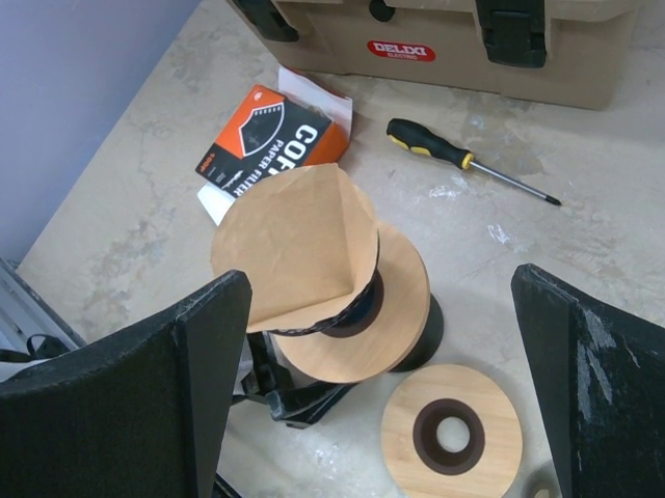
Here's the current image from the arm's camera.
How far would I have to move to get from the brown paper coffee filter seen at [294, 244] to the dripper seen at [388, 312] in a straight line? Straight line: 8.2 cm.
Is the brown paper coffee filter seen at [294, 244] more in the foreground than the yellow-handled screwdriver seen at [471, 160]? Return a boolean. True
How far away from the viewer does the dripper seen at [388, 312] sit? Depth: 30.1 cm.
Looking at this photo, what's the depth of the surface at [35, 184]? That's 71.4 cm.
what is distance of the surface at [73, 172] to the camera Estimated at 74.2 cm.
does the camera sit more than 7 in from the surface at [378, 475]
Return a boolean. True
